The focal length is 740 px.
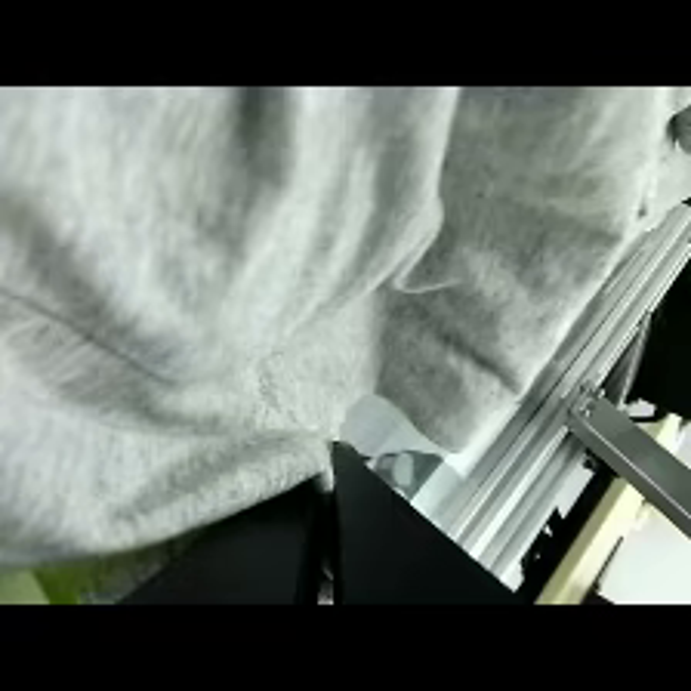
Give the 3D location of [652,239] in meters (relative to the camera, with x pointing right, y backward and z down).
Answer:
(0.269, -0.603, -0.096)

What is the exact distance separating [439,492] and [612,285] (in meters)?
0.264

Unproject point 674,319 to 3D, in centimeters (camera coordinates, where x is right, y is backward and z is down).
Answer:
(28.1, -59.1, -3.0)

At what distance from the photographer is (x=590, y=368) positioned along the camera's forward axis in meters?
0.529

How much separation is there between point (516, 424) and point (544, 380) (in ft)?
0.166

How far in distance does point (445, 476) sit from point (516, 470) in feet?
0.305

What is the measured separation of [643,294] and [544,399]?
0.135 m

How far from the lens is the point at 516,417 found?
491 millimetres

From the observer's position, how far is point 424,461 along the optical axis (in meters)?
0.373

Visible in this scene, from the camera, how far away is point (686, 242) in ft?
1.988

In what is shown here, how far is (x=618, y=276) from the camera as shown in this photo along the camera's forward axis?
0.573 m

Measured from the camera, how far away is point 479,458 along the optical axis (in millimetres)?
457

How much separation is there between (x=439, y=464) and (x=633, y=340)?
0.285 meters

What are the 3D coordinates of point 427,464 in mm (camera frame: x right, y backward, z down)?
(53, -375, 54)

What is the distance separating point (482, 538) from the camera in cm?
44.5

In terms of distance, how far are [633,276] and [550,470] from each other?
0.170 meters

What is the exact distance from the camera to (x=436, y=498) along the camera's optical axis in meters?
0.405

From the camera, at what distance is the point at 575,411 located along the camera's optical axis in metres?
0.505
